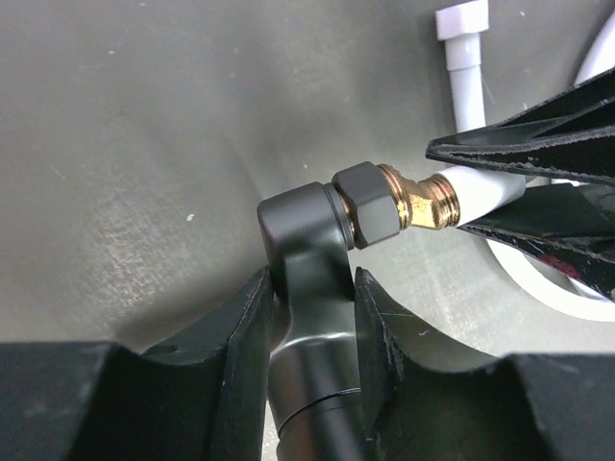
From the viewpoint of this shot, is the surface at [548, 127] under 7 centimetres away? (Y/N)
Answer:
N
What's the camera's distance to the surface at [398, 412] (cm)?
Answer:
6.9 centimetres
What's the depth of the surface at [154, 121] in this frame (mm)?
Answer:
169 millimetres
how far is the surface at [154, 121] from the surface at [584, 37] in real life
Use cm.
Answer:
23.4 centimetres
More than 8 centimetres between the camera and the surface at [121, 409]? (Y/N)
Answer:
N
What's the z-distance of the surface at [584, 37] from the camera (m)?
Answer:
0.207 metres
